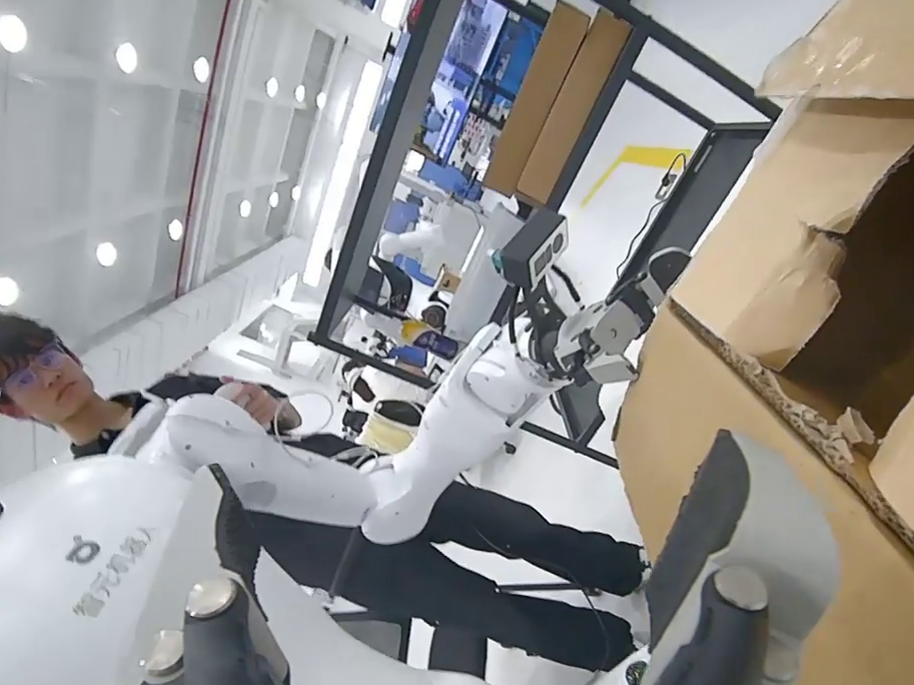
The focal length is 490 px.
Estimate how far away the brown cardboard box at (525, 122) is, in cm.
76.7
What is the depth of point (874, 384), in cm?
28.6
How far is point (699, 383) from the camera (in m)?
0.278
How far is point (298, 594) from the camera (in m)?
0.433
